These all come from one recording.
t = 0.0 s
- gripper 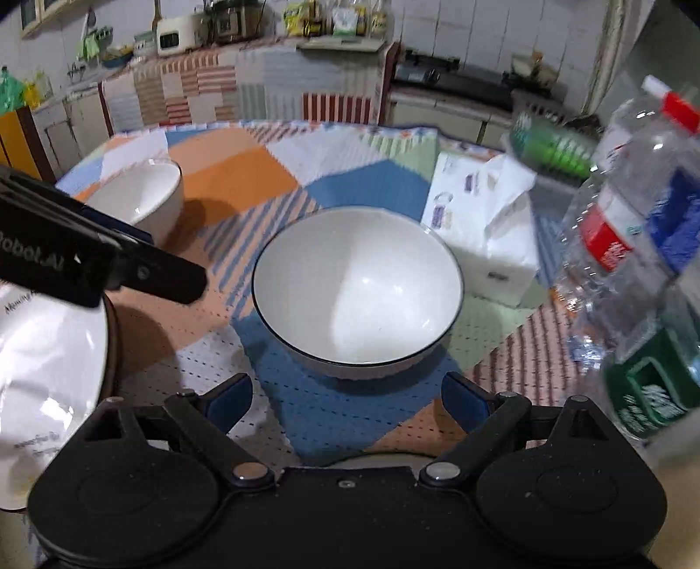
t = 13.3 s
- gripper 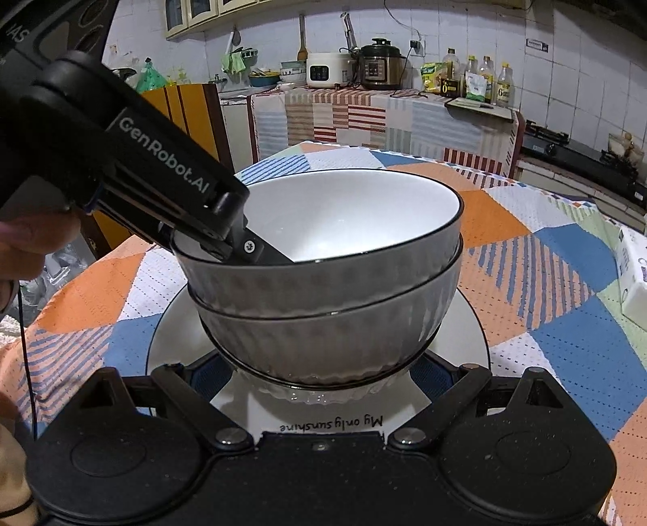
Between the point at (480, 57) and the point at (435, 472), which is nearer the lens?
The point at (435, 472)
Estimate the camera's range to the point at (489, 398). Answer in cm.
Around 7.8 cm
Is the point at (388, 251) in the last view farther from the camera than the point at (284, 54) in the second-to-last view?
Nope
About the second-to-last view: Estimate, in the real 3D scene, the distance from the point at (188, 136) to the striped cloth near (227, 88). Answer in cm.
Around 82.6 cm
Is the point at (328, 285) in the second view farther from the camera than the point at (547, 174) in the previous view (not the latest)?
Nope
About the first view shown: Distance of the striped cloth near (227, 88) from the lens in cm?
Around 99.8 cm
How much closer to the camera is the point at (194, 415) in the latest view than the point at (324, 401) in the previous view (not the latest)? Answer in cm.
13.5 cm
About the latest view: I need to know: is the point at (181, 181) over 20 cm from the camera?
Nope
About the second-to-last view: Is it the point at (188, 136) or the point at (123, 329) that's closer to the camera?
The point at (123, 329)
